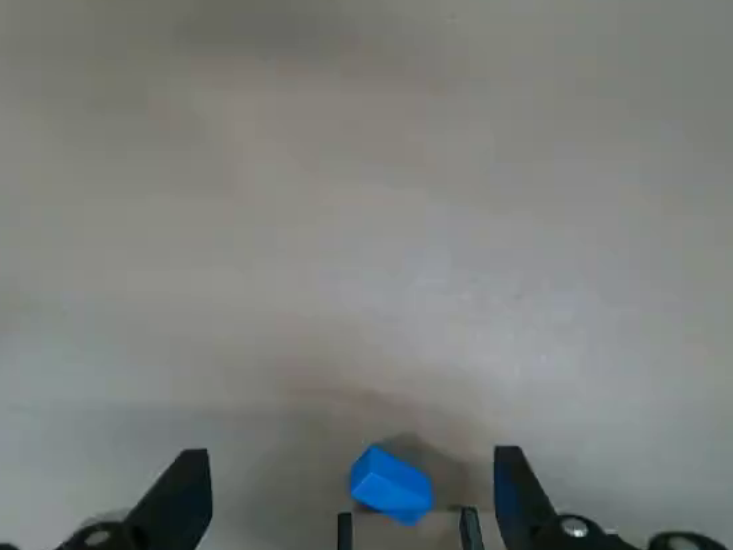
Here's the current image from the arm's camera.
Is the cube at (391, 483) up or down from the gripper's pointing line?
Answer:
Shift down.
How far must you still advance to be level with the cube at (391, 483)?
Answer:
8.3 centimeters or so.
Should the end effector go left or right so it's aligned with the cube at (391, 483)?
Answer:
It's right for the cube at (391, 483).
